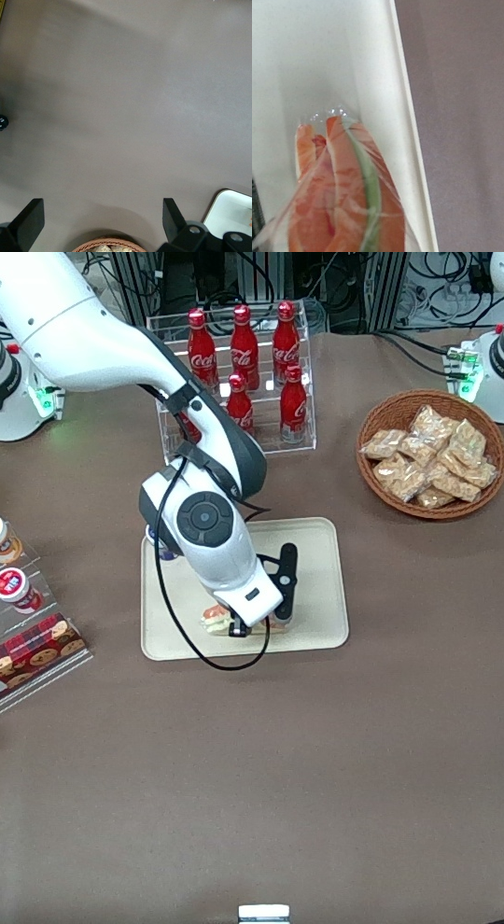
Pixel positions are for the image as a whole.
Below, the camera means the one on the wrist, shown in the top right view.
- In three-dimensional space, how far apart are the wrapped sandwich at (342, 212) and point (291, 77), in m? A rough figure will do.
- Roughly 0.14 metres
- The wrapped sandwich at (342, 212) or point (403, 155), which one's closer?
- The wrapped sandwich at (342, 212)
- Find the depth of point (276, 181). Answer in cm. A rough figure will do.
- Roughly 22 centimetres
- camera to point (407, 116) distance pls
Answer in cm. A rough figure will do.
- Roughly 22 centimetres
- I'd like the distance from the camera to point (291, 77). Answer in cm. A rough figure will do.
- Roughly 22 centimetres
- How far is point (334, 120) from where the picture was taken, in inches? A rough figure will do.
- Roughly 7 inches
